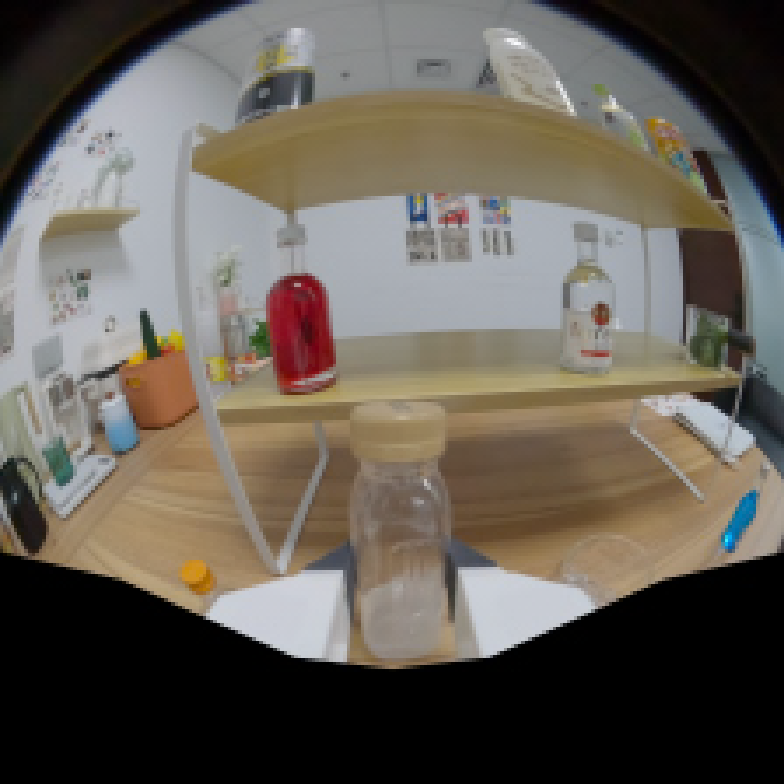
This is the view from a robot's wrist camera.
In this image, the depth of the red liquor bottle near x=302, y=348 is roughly 0.165 m.
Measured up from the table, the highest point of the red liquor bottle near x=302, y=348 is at 0.251 m.
